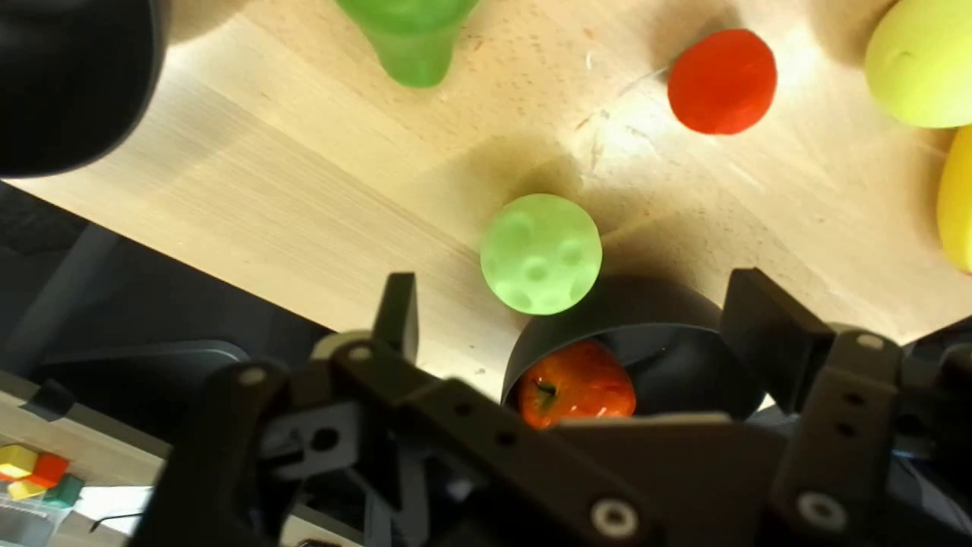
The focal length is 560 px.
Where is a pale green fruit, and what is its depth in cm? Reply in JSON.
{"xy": [541, 254], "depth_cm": 27.7}
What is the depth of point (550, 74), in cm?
26.6
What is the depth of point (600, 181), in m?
0.31
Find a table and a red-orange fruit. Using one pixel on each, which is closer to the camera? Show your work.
Table: pixel (319, 182), depth ≈ 30.7 cm
Red-orange fruit: pixel (581, 384), depth ≈ 35.8 cm
Compare the depths: 30.7 < 35.8
Closer to the camera: table
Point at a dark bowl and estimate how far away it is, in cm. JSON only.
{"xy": [645, 304], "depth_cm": 31.5}
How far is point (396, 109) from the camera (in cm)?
27.7
